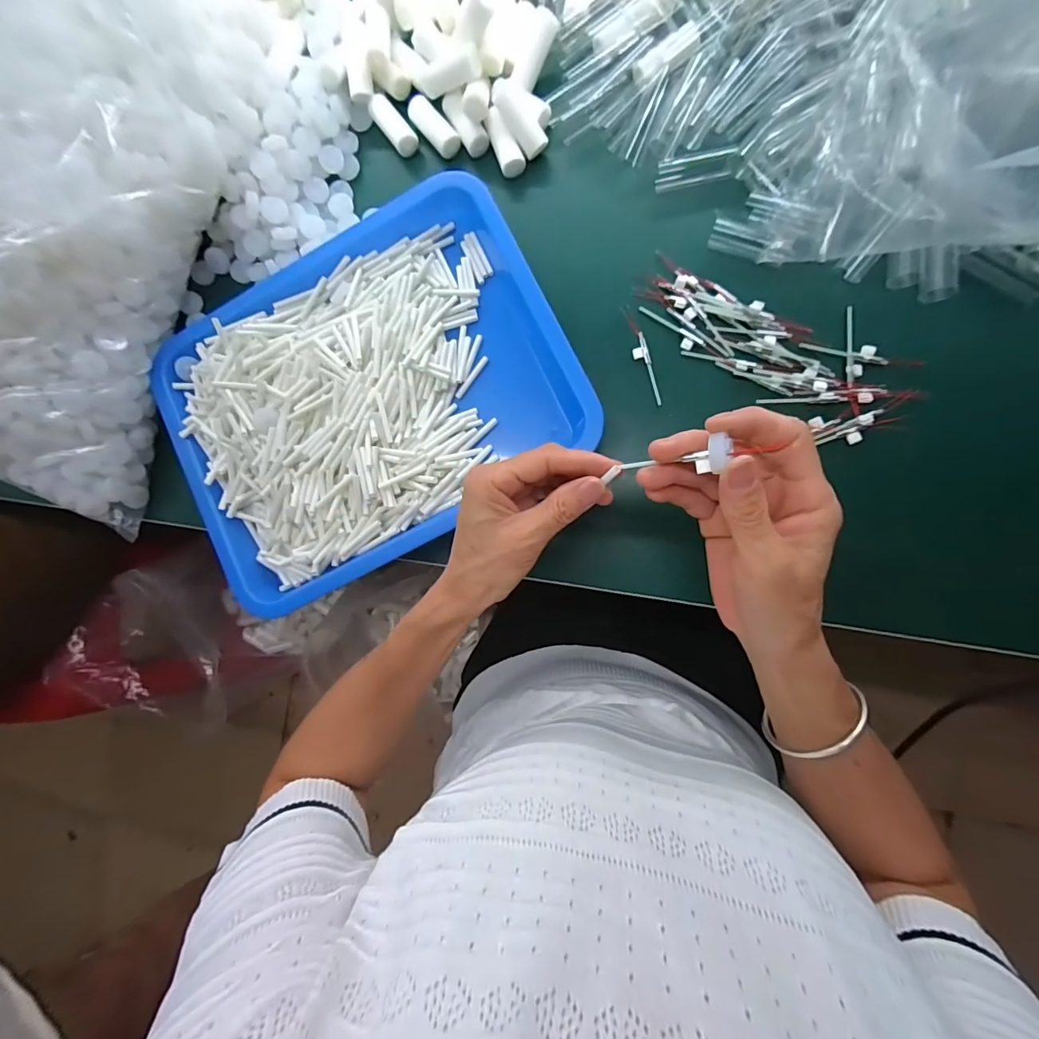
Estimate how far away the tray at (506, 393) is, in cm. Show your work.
Endpoints: (188, 487), (546, 299)
True span ≈ 33.5 cm
Span in the image = √((546 - 188)² + (487 - 299)²) = 404 px
Focal length ≈ 460 px
Distance = focal length × true span / span in the image = 460 × 33.5 / 404 = 38.1 cm
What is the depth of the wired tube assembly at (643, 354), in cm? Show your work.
Endpoints: (631, 315), (656, 404)
True span ≈ 7.3 cm
Span in the image = √((656 - 631)² + (404 - 315)²) = 92 px
Distance = focal length × true span / span in the image = 460 × 7.3 / 92 = 36.5 cm
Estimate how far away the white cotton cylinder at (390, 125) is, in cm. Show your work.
Endpoints: (370, 96), (414, 153)
True span ≈ 6.2 cm
Span in the image = √((414 - 370)² + (153 - 96)²) = 72 px
Distance = focal length × true span / span in the image = 460 × 6.2 / 72 = 39.6 cm
